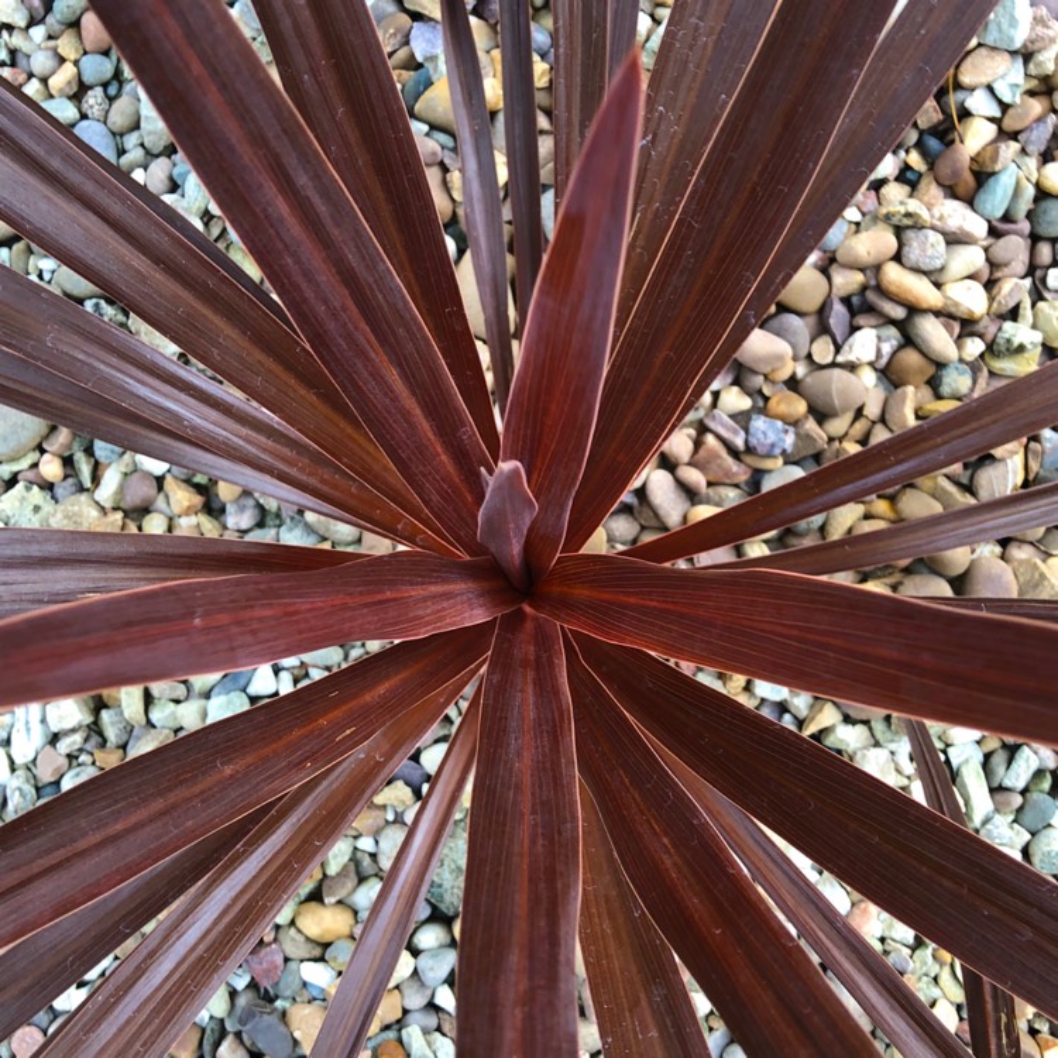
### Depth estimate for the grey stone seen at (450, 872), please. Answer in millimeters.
673 millimeters

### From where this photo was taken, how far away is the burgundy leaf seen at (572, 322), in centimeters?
41.0 centimeters

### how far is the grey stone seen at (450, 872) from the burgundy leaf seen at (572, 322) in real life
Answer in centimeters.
34.8 centimeters

